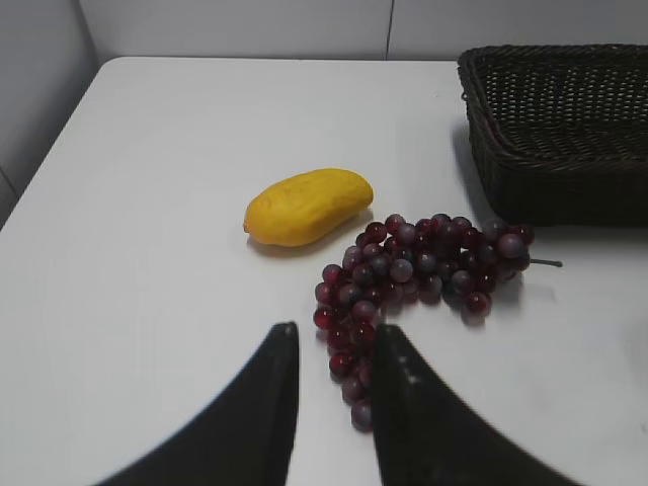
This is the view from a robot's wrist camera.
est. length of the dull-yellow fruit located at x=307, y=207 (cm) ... 11.6
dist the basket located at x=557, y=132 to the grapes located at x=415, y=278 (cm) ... 31.1
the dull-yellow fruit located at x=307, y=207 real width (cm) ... 6.0
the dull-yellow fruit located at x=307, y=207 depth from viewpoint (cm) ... 42.0
